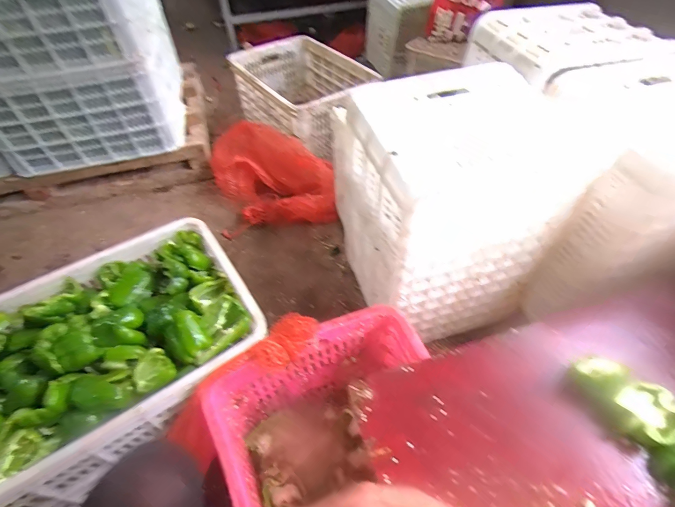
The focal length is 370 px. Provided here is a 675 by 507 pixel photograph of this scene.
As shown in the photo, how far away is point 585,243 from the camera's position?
69.1cm

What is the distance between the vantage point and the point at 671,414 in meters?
0.475

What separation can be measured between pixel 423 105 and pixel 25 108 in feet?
3.290

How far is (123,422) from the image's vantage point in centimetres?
52.7

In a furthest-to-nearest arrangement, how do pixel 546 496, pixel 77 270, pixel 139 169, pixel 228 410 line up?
pixel 139 169 → pixel 77 270 → pixel 228 410 → pixel 546 496

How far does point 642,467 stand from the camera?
46.8 centimetres

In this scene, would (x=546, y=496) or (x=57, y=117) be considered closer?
(x=546, y=496)

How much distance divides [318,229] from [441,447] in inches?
31.14

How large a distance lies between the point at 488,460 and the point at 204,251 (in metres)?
0.634

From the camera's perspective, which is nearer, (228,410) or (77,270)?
(228,410)

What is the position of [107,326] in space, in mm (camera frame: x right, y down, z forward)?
(-401, 127, 642)

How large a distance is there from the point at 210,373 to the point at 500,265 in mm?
560

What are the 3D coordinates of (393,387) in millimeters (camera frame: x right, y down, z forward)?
(84, 201, 551)

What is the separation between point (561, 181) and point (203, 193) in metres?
1.043

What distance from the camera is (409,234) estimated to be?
56.3 cm

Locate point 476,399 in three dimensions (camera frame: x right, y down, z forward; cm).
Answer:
(20.1, 21.1, 53.0)

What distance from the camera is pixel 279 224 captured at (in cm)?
114.7

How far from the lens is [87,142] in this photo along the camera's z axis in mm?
1074

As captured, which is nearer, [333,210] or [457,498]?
[457,498]

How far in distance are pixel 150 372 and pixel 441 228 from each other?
0.532 m

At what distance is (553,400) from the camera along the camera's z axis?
0.529 m

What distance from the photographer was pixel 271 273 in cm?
106.0

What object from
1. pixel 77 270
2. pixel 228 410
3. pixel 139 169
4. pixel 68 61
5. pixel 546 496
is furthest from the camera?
pixel 139 169
